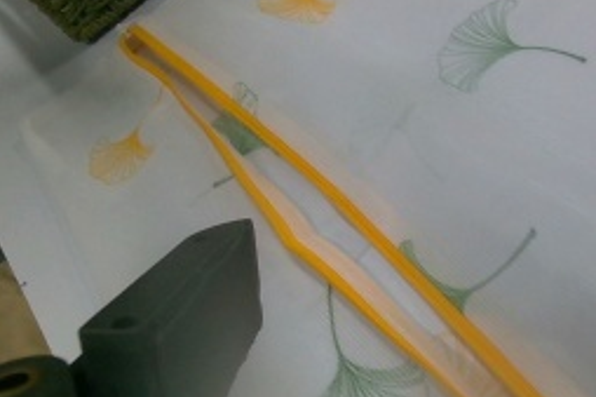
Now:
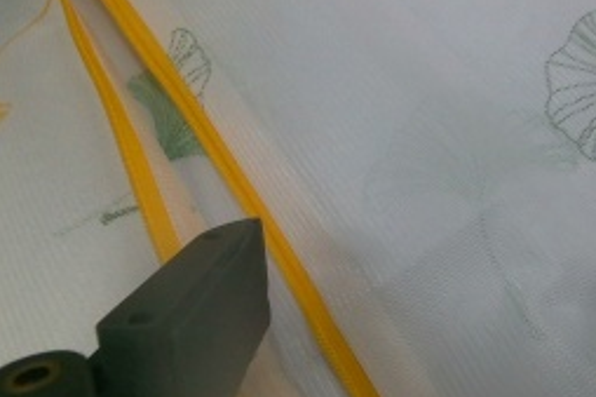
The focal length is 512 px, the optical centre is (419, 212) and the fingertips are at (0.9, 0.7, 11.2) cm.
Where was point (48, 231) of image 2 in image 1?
[185, 204]
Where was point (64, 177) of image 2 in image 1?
[189, 173]
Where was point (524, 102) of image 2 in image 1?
[427, 75]
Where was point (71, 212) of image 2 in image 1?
[197, 187]
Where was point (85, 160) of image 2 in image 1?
[199, 163]
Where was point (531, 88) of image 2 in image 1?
[430, 69]
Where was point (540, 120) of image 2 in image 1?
[437, 82]
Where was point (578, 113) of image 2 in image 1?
[457, 74]
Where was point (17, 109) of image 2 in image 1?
[158, 146]
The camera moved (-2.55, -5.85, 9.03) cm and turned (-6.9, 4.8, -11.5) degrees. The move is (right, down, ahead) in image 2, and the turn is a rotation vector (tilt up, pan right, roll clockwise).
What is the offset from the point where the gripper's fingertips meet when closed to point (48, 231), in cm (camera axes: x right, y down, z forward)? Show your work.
In image 1: (185, 204)
Lens distortion: small
Without the rotation = (185, 204) rotated by (6.9, -4.8, 11.5) degrees = (140, 87)
Disparity in y = 87 - 231 = -144 px
Pixels from centre = 87 - 212 = -125 px
Depth = (focal length · move down - pixels from centre · move ahead) / disparity = (512 · (-5.85) - (-125) · 9.03) / (-144) = (-2995.2 - (-1128.75)) / (-144) = -1866.45 / (-144) = 13.0 cm
Right of the camera = (x - centre x) · depth / focal length = (48 - 419) · 13.0 / 512 = -9.4 cm
Down from the camera = (y - centre y) · depth / focal length = (231 - 212) · 13.0 / 512 = 0.5 cm
Offset = (right, down, depth) - fingertips = (-9.4, 0.5, 13.0) - (0.9, 0.7, 11.2) = (-10.3, -0.2, 1.8) cm
If I closed now, would that point be between the fingertips? no
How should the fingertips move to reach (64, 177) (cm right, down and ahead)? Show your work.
In image 1: (189, 173)
Lens distortion: small
Without the rotation = (189, 173) rotated by (6.9, -4.8, 11.5) degrees = (149, 54)
Disparity in y = 54 - 177 = -123 px
Pixels from centre = 54 - 212 = -158 px
Depth = (focal length · move down - pixels from centre · move ahead) / disparity = (512 · (-5.85) - (-158) · 9.03) / (-123) = (-2995.2 - (-1426.74)) / (-123) = -1568.46 / (-123) = 12.8 cm
Right of the camera = (x - centre x) · depth / focal length = (64 - 419) · 12.8 / 512 = -8.9 cm
Down from the camera = (y - centre y) · depth / focal length = (177 - 212) · 12.8 / 512 = -0.9 cm
Offset = (right, down, depth) - fingertips = (-8.9, -0.9, 12.8) - (0.9, 0.7, 11.2) = (-9.8, -1.6, 1.6) cm
If I closed now, would that point be between the fingertips? no
